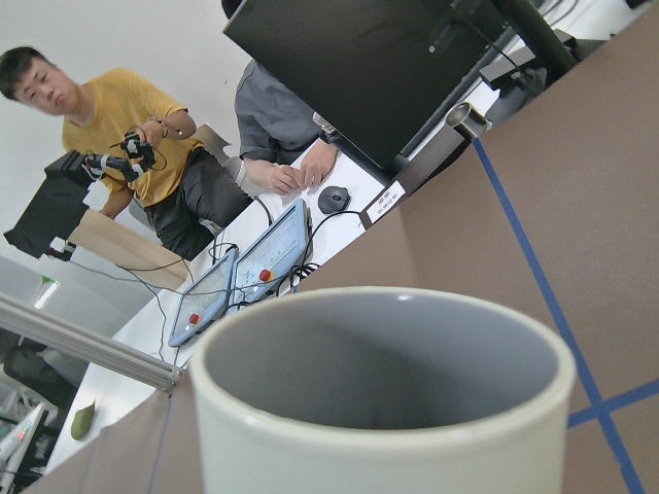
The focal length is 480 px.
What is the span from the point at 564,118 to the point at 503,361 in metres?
0.536

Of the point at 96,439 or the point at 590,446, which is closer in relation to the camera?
the point at 590,446

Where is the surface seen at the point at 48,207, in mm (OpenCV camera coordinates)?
(-875, -118, 1476)

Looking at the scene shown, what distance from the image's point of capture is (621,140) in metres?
0.494

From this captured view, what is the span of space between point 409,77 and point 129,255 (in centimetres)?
126.4

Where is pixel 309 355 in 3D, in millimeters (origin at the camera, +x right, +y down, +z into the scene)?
(-6, 33, 143)

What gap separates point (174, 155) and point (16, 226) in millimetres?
663

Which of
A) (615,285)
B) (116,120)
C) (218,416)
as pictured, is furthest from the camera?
(116,120)

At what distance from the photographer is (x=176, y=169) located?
1.996m

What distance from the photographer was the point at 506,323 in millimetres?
123

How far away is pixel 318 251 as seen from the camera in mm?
1075

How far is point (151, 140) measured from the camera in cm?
178.2

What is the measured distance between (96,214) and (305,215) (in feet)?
2.748

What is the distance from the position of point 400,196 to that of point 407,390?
688 millimetres

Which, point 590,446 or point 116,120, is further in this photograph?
point 116,120

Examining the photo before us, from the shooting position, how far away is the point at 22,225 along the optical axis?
1.535 metres

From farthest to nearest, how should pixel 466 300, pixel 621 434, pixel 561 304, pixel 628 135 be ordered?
pixel 628 135 > pixel 561 304 > pixel 621 434 > pixel 466 300

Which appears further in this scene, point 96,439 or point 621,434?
point 96,439

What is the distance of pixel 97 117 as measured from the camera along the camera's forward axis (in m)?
1.872

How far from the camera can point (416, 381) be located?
14.4 cm

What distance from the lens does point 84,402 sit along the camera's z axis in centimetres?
188.4

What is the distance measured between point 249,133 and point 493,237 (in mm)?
1128

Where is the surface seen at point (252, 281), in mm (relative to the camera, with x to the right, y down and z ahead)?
(-195, 90, 1193)
